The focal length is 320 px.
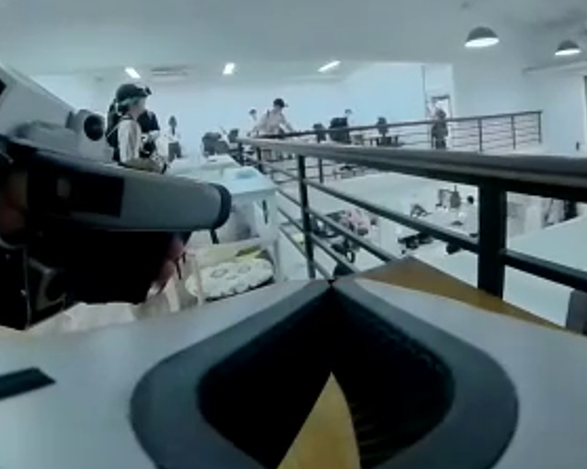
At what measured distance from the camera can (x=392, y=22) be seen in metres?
4.33

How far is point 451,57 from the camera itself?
4840 mm

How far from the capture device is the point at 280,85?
5.34m

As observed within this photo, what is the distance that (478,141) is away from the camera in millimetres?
5813

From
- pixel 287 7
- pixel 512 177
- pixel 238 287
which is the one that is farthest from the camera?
pixel 287 7

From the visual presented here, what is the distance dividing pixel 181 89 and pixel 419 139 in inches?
185.88

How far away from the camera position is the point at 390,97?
5640 mm

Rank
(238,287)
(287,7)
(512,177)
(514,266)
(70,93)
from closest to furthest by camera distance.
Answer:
(512,177)
(514,266)
(238,287)
(287,7)
(70,93)

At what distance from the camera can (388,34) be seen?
4.44m

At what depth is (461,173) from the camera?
708 millimetres

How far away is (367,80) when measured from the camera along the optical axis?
5.45 metres

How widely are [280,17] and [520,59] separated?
17.581 ft

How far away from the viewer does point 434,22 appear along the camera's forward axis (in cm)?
443.1

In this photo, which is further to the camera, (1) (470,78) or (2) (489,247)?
(1) (470,78)

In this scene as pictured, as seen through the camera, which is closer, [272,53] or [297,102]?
[272,53]

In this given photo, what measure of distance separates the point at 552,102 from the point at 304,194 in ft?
23.77

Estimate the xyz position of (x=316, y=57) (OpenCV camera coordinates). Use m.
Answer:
(0.327, -2.771, 4.470)

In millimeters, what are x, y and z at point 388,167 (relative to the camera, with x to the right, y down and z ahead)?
(319, -217, 1026)

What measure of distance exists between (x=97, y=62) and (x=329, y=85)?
13.071 ft

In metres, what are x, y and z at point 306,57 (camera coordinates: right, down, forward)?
(0.153, -2.747, 4.445)

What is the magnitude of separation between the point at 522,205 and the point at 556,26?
432.3cm

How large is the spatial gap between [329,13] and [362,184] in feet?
10.74

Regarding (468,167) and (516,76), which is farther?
(516,76)
